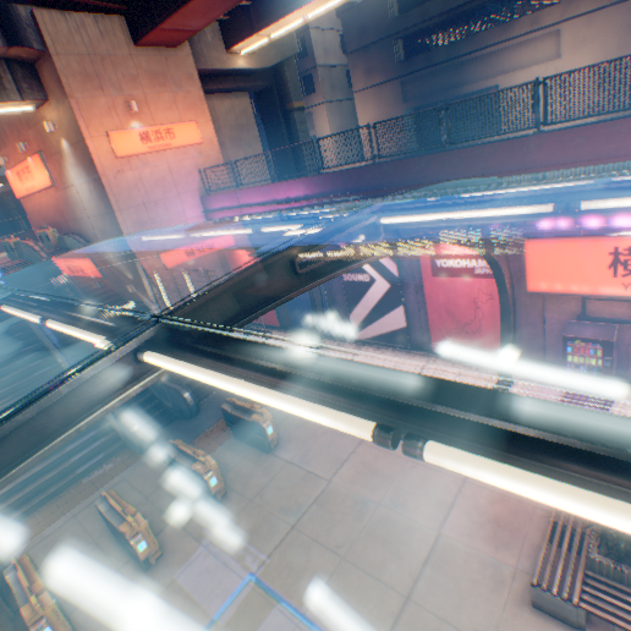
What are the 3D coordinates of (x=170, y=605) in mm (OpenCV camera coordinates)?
(-3044, 6078, 8524)

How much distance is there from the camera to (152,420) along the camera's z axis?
1520 cm

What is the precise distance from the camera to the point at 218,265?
20.8m

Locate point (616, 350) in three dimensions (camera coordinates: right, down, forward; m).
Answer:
(8.28, 0.94, 10.81)

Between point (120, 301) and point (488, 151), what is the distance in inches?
657

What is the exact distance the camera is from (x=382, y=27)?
2962 centimetres

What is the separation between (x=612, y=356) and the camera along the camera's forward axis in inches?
393

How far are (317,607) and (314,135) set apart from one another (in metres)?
38.0

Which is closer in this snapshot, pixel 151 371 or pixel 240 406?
pixel 151 371

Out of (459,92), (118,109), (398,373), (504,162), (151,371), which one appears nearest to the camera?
(398,373)

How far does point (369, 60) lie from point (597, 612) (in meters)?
35.9

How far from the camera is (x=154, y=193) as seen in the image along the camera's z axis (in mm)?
17824

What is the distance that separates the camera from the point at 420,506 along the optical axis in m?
9.25

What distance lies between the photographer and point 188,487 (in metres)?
11.5

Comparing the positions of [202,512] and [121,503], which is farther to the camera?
[202,512]

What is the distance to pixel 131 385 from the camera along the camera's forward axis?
310 centimetres

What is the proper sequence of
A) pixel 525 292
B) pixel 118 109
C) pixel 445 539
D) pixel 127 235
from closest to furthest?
pixel 445 539 → pixel 127 235 → pixel 525 292 → pixel 118 109

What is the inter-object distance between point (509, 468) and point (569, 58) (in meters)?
31.9

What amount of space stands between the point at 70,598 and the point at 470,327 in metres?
12.9

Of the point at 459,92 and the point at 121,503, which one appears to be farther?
the point at 459,92

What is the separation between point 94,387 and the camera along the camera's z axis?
291 cm

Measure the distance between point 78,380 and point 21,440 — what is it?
0.48 m

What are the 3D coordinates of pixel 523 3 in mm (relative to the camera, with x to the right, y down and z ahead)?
(13659, -20495, 24674)
